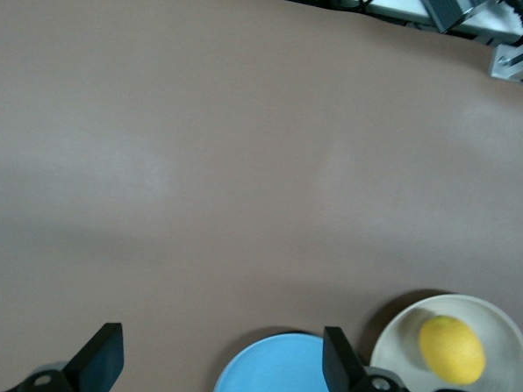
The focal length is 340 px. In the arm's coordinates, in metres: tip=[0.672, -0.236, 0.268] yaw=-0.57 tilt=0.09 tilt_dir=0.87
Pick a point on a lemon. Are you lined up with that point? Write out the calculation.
Lemon: at (451, 350)
Going straight down, the gripper lands at: (235, 262)
Offset right in the picture: about 0.239 m
Offset up in the picture: about -0.095 m
Picture right, in the arm's axes = (cos(yaw), sin(yaw)) = (cos(-0.57), sin(-0.57)) = (0.842, -0.540)
Picture up, in the arm's axes = (-sin(yaw), cos(yaw)) = (0.540, 0.842)
Move = offset right * picture right + offset up * picture up = 0.239 * (0.842, -0.540) + (-0.095) * (0.540, 0.842) = (0.150, -0.209) m
New position = tip + move = (0.672, -0.236) + (0.150, -0.209) = (0.822, -0.445) m
Distance to move = sqrt(0.150^2 + (-0.209)^2) = 0.257 m
Lined up (within 0.02 m)? 0.257 >= 0.02, so no
